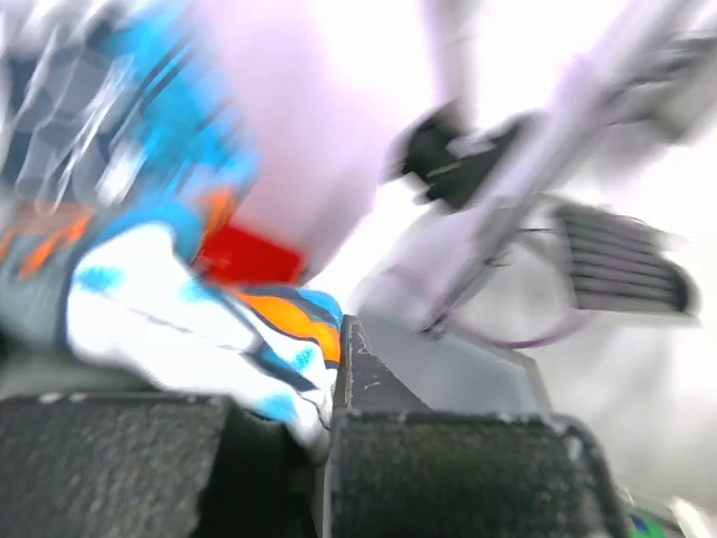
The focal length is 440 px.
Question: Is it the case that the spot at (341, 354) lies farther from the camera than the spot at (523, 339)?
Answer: No

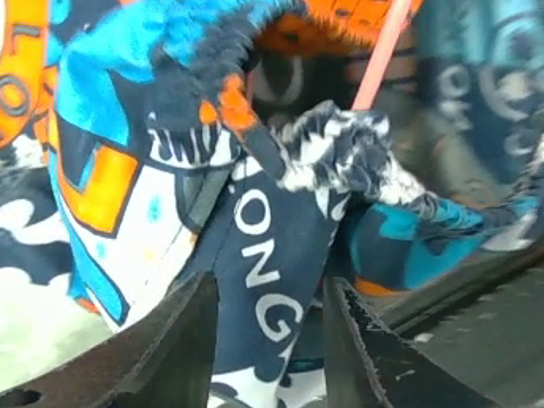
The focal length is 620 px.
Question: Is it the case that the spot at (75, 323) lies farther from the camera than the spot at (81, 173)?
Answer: Yes

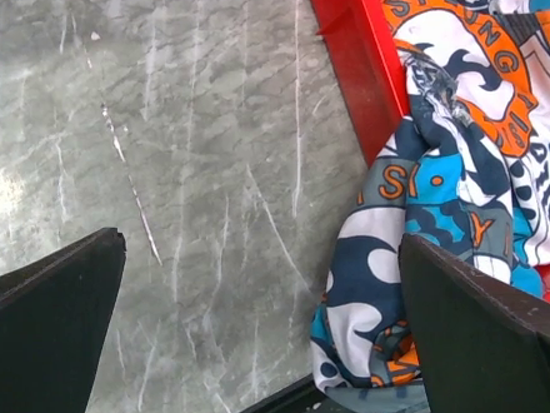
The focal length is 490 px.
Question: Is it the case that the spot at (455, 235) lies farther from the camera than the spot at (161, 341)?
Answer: No

